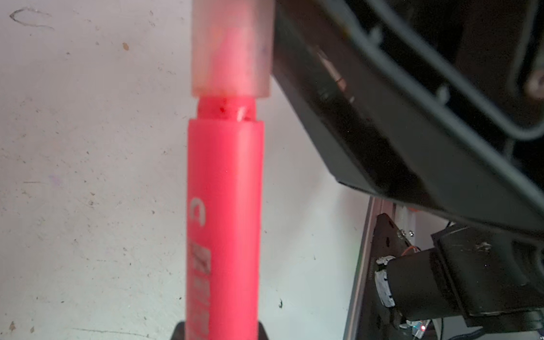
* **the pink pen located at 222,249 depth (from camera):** 0.060 m
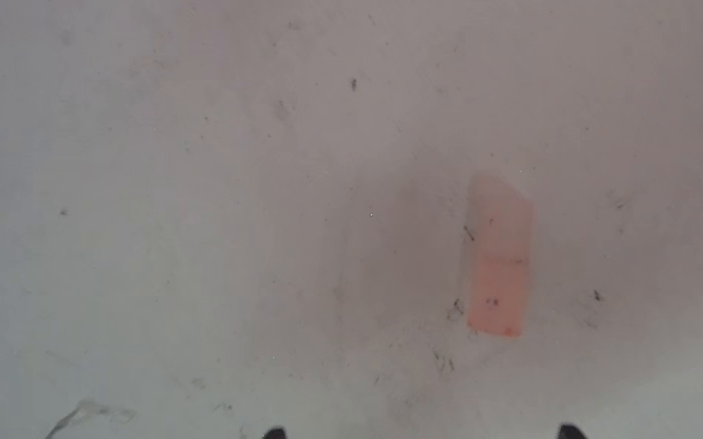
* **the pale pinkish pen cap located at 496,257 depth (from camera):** 0.147 m
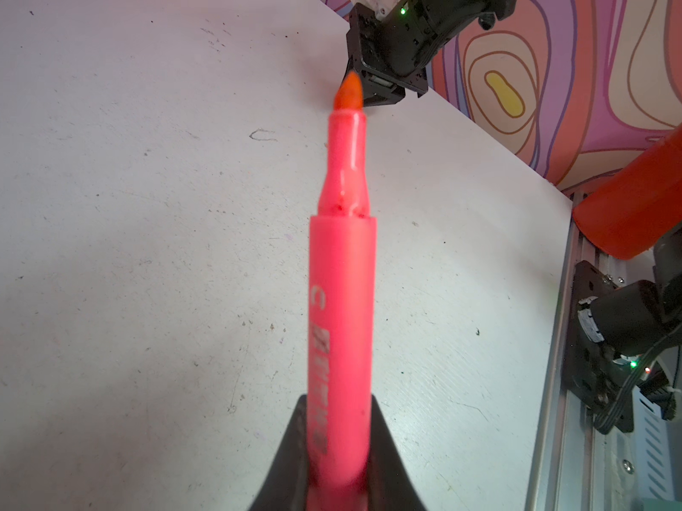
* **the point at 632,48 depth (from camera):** 0.412 m
